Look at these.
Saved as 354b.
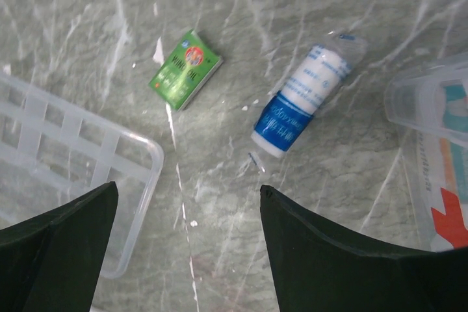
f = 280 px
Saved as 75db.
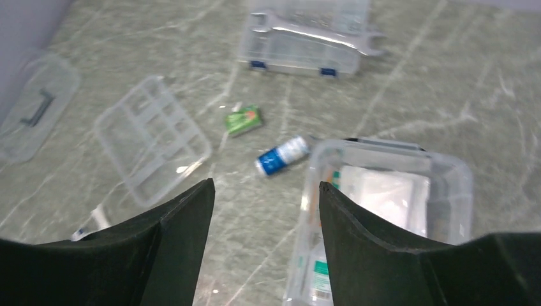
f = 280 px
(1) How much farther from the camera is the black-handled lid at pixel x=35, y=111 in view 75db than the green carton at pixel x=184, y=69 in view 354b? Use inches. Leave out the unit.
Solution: 14.0
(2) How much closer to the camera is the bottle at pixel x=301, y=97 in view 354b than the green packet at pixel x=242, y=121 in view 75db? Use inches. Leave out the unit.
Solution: 10.2
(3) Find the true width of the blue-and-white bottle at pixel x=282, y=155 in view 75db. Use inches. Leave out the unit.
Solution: 1.3
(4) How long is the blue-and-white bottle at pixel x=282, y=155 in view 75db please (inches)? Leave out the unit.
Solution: 3.3
